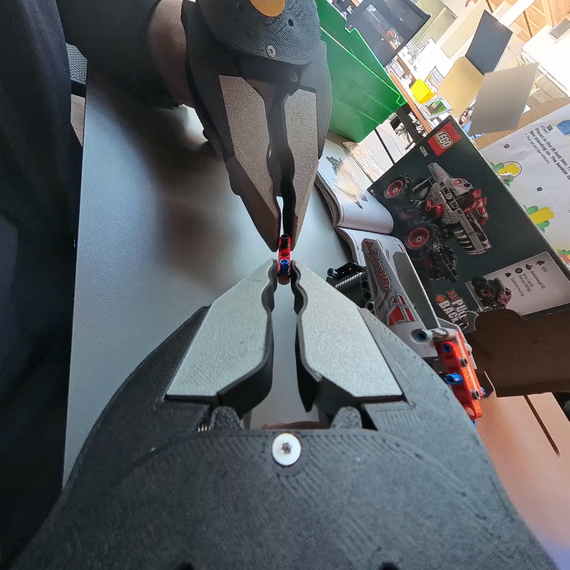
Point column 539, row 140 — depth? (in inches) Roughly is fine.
15 inches
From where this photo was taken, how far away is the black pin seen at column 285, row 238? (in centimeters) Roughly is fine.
16 centimeters
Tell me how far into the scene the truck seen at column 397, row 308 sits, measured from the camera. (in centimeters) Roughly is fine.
15 centimeters
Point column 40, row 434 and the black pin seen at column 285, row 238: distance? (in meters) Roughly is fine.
0.15 meters
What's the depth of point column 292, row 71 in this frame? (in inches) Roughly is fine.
6 inches
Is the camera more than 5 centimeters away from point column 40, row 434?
yes
